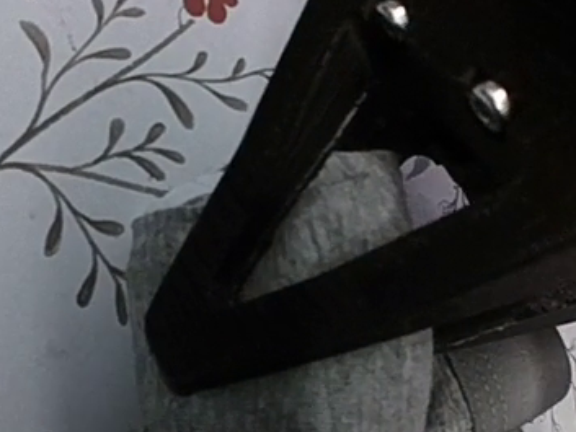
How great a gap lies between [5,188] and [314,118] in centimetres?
5.9

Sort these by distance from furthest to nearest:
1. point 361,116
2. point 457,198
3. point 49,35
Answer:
point 457,198, point 49,35, point 361,116

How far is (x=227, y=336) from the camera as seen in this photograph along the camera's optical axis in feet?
0.258

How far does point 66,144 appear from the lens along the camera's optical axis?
0.104m

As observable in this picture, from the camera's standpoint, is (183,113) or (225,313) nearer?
(225,313)

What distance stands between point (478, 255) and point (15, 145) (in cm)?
8.5

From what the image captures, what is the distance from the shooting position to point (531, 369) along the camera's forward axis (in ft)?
0.360

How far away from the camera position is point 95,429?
9.4cm

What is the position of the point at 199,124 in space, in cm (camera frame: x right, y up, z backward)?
(-2.0, 2.1, -12.6)

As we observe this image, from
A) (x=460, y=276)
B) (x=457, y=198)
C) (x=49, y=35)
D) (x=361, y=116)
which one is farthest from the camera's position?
(x=457, y=198)

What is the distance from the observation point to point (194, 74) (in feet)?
0.422

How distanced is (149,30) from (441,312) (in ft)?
0.312

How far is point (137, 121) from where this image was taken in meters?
0.116

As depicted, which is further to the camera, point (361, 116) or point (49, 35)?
point (49, 35)

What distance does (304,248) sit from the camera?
8.1 centimetres

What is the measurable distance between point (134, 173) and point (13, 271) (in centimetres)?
3.3

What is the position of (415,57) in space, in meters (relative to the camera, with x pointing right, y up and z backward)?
(0.017, 0.022, -0.073)

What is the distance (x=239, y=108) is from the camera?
134 mm

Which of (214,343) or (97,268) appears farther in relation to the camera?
(97,268)

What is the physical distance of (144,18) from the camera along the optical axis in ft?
0.405

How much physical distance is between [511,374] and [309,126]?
6.8 cm

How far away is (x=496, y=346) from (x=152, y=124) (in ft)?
0.285

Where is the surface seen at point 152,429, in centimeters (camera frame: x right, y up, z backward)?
(-2.3, -3.5, -8.6)
